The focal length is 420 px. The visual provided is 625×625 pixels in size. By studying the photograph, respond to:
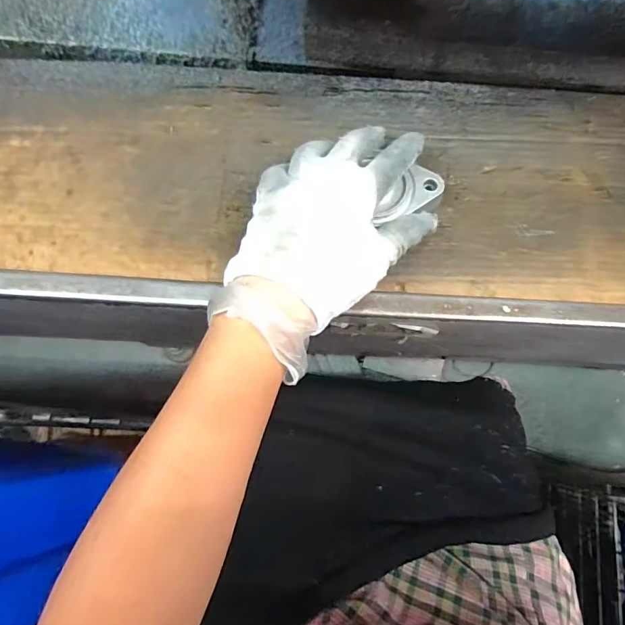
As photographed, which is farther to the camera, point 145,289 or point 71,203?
point 71,203

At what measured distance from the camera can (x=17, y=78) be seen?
1.280ft

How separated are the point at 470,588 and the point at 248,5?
0.627 meters

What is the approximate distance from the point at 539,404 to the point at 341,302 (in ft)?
3.272

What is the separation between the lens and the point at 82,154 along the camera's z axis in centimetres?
36.0

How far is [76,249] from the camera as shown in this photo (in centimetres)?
33.7

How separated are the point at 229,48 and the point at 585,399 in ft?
3.712

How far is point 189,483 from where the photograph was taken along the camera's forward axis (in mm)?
258

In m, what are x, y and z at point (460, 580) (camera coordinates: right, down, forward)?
(0.164, 0.286, 0.445)

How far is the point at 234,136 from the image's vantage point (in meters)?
0.348

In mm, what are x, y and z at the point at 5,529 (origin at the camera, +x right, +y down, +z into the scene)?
(-237, 171, 391)

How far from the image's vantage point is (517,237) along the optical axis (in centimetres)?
29.8

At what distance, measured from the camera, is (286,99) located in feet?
1.142

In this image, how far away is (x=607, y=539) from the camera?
619mm

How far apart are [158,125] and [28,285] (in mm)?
155

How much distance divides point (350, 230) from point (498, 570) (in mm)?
420

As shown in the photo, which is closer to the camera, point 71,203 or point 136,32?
point 71,203

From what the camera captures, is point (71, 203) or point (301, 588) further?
point (301, 588)

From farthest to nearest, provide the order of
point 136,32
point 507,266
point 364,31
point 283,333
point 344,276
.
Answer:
point 136,32, point 364,31, point 507,266, point 344,276, point 283,333

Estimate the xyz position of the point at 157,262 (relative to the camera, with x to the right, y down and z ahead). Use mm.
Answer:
(-106, -38, 326)

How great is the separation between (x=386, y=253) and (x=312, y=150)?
0.087m

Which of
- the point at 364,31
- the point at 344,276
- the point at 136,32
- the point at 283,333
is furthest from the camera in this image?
the point at 136,32

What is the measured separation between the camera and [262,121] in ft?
1.133
